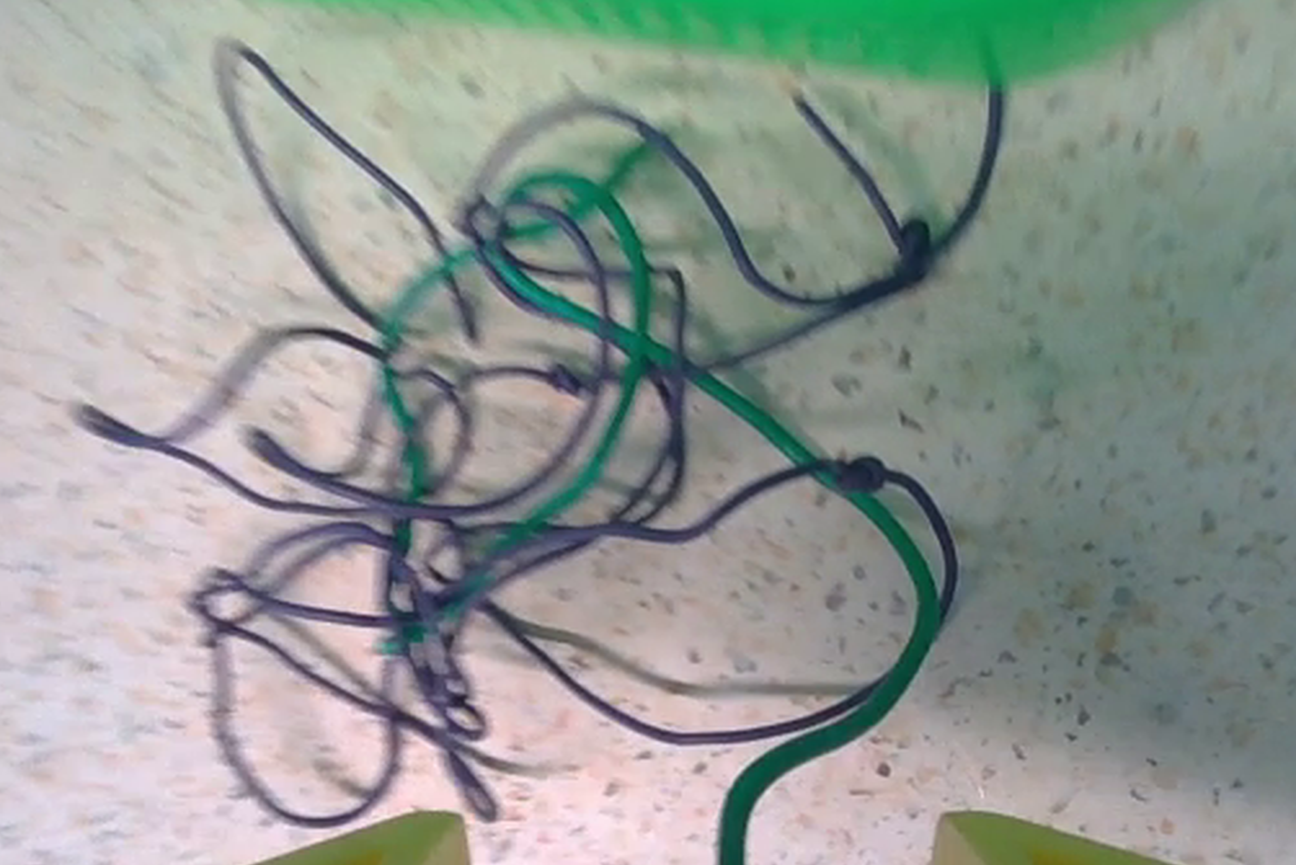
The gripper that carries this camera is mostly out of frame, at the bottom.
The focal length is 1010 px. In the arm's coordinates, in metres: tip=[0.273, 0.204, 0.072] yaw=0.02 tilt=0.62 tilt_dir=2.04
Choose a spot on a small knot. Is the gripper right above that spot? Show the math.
Small knot: pixel (863, 476)
Where the gripper would land: (833, 746)
Gap right in the picture: about 0.006 m
Gap up in the picture: about 0.042 m
Picture right, in the arm's axes = (cos(yaw), sin(yaw)) = (cos(0.02), sin(0.02)) = (1.000, 0.020)
Picture up, in the arm's axes = (-sin(yaw), cos(yaw)) = (-0.020, 1.000)
Move = gap right * picture right + gap up * picture up = 0.006 * (1.000, 0.020) + 0.042 * (-0.020, 1.000) = (0.005, 0.042) m
New position = tip + move = (0.273, 0.204) + (0.005, 0.042) = (0.278, 0.246) m
Length of the move = sqrt(0.005^2 + 0.042^2) = 0.042 m
Lined up (within 0.02 m)? 0.042 >= 0.02, so no
